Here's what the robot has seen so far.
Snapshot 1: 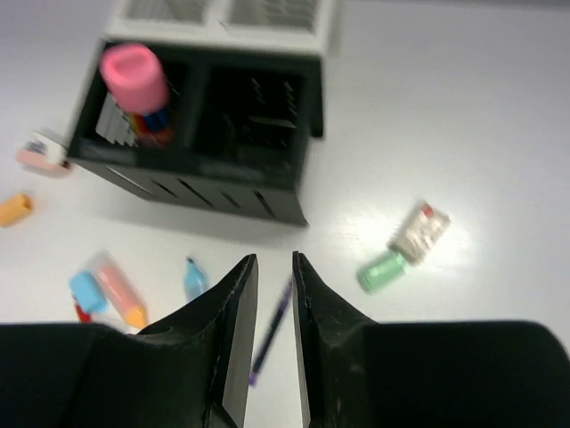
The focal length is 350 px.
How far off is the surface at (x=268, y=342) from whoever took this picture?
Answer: 0.345 m
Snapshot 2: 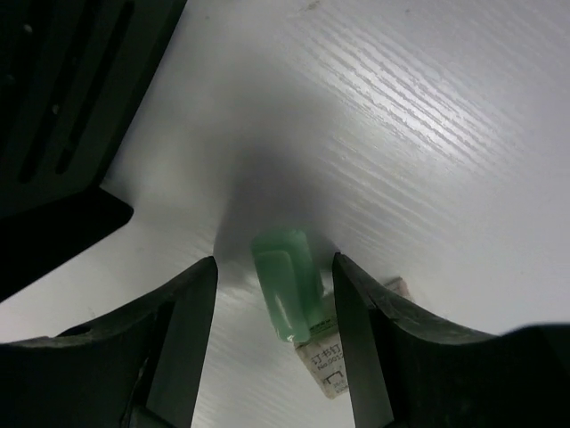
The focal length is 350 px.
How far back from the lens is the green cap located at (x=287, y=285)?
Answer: 0.142 m
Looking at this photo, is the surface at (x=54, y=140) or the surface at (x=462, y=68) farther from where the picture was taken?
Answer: The surface at (x=462, y=68)
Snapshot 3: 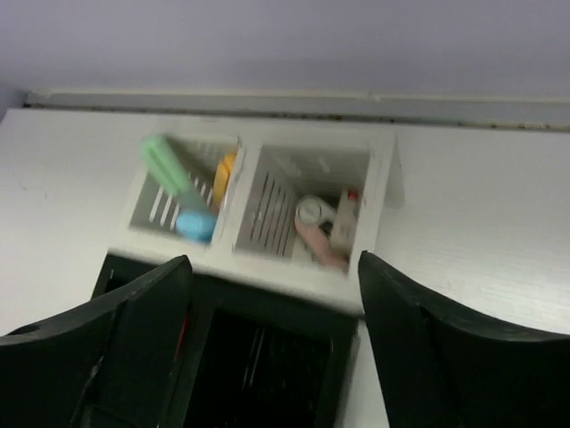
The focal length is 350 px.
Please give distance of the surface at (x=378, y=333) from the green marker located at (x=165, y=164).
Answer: 0.194 m
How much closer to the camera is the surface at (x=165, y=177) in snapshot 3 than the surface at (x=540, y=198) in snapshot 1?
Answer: 0.094 m
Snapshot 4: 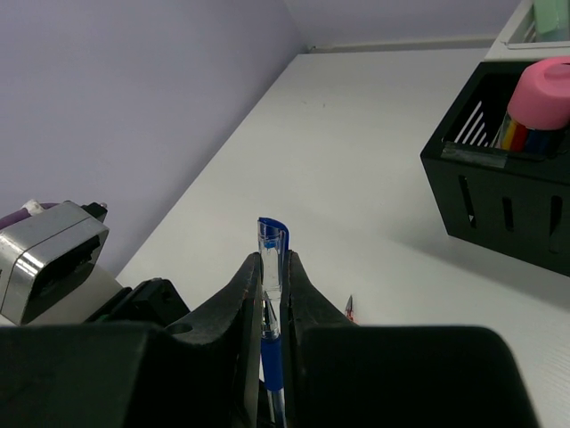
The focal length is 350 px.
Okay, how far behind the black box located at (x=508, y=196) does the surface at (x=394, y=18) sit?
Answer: 0.344 m
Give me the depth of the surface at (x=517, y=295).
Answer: 0.301 m
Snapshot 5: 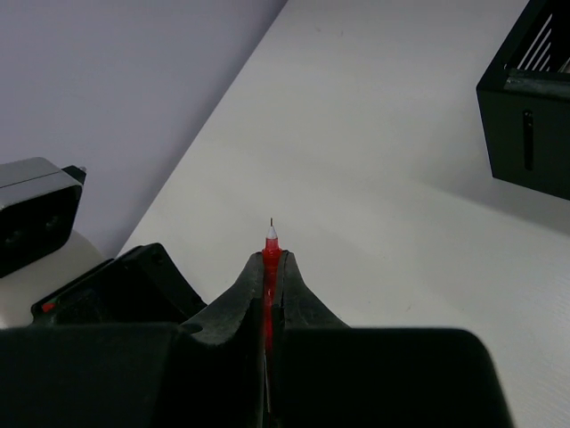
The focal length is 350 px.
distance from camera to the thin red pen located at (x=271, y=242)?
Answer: 0.148 m
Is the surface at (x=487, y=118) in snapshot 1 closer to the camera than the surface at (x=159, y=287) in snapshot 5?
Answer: No
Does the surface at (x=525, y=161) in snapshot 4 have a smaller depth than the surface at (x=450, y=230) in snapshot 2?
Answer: No
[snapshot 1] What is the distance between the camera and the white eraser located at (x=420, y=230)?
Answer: 0.340 m
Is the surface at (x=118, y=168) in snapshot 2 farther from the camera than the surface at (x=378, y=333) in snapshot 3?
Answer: Yes
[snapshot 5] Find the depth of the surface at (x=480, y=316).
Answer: 0.288 m
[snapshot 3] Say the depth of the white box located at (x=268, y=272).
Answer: 0.209 m
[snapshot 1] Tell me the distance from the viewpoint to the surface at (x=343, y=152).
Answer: 0.384 m
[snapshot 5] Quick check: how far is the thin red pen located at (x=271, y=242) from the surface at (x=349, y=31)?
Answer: 0.484 m
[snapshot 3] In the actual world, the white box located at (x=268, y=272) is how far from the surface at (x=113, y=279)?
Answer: 0.121 m
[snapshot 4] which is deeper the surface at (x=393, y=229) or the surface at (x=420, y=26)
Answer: The surface at (x=420, y=26)
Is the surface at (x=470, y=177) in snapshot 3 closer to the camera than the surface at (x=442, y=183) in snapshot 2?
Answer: No
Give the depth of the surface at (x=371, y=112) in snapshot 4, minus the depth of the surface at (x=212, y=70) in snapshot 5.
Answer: -0.102 m
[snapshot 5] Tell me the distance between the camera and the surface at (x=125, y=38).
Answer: 0.526 m
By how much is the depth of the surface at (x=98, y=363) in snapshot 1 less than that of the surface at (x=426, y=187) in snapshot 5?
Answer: 0.320 m
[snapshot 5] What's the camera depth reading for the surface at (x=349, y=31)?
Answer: 0.523 m
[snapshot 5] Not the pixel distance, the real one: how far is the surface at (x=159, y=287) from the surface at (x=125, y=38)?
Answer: 0.494 m
